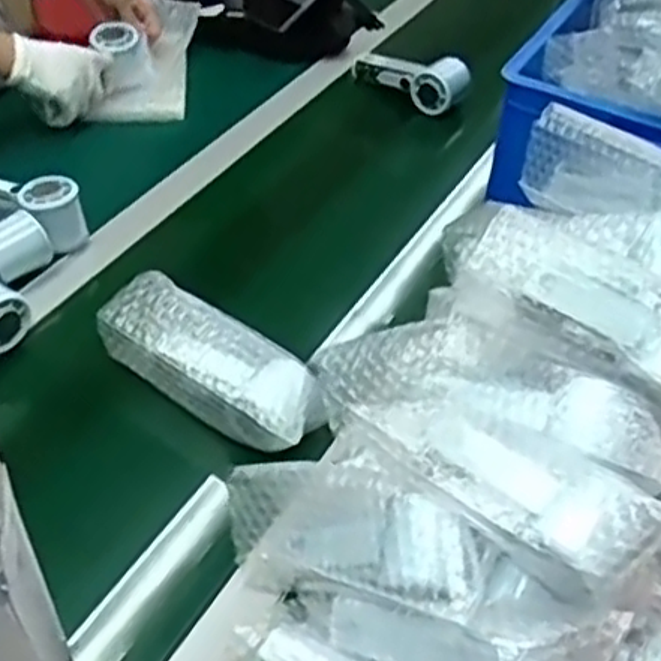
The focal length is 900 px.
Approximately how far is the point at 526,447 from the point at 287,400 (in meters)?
0.211

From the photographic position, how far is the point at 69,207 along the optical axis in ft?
2.882

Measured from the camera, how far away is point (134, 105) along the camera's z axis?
1105 mm

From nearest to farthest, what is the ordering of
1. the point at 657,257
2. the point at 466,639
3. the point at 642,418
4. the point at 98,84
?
the point at 466,639 → the point at 642,418 → the point at 657,257 → the point at 98,84

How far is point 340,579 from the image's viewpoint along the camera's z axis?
0.571 metres

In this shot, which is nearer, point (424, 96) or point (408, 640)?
point (408, 640)

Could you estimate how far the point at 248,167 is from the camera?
179.7 centimetres

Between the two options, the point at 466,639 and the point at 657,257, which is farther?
the point at 657,257

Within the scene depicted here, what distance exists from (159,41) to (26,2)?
16.5cm

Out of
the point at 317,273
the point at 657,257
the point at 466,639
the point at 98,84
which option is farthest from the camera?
the point at 317,273

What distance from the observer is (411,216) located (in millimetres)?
1797

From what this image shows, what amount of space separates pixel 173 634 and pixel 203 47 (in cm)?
86.7

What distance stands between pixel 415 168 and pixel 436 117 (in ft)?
1.817

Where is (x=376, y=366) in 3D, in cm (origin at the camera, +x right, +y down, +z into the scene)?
(3.6, 2.8, 70.1)

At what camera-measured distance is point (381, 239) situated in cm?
185.4

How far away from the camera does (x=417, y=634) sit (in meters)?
0.515

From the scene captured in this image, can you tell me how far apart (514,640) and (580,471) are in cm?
10.8

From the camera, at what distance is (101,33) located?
1105 mm

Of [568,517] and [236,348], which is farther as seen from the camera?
[236,348]

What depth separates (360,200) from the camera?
5.913 ft

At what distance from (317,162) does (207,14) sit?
56.7cm

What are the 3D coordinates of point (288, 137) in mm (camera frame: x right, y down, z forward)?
(-80, -368, 1726)

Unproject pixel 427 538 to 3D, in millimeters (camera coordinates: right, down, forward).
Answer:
(57, 123, 526)
